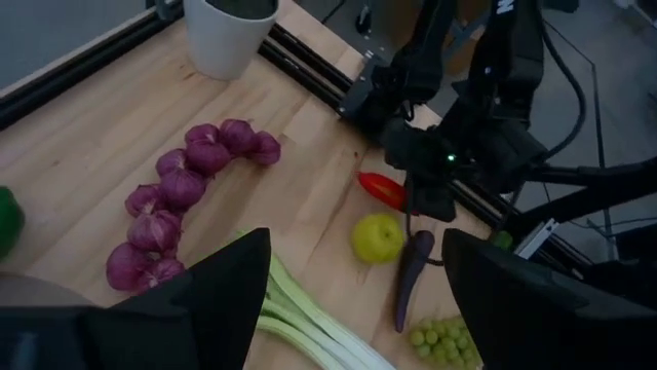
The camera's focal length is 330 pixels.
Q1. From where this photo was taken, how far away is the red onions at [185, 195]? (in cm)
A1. 36.7 cm.

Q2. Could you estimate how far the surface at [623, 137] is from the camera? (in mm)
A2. 3275 mm.

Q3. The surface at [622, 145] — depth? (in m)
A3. 3.186 m.

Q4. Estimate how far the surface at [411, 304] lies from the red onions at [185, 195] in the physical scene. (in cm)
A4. 37.1 cm.

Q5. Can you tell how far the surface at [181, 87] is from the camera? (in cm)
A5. 49.8 cm.

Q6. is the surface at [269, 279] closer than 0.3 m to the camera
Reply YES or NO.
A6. NO.

